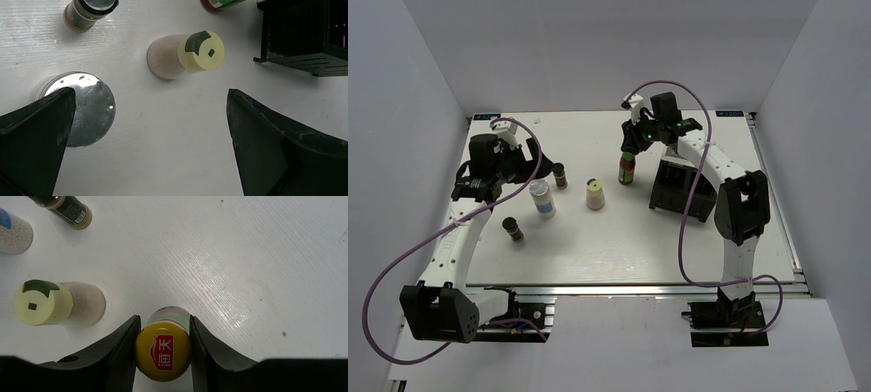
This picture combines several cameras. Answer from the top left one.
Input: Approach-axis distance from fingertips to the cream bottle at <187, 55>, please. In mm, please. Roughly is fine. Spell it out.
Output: One hundred twenty-eight millimetres.
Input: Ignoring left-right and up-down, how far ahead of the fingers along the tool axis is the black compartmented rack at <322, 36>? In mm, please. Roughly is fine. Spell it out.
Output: One hundred ninety-six millimetres.
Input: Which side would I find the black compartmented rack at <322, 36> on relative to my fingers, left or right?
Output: Right.
